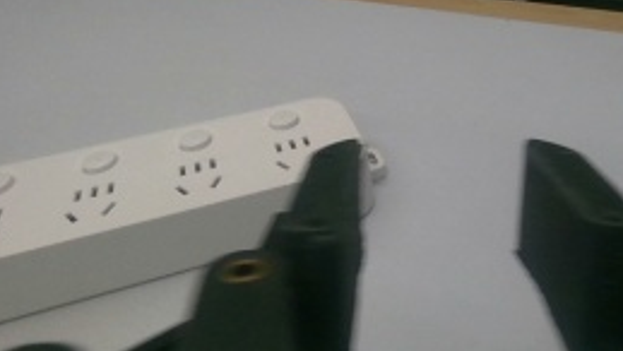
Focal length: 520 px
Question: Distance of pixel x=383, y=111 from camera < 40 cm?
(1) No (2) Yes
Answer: 2

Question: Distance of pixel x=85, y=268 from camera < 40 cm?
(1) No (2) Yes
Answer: 2

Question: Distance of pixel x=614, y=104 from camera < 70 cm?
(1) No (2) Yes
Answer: 2

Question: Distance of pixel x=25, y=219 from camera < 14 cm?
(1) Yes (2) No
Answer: 2

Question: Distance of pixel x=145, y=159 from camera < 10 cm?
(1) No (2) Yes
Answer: 1

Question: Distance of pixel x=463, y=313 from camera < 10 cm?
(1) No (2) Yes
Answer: 1

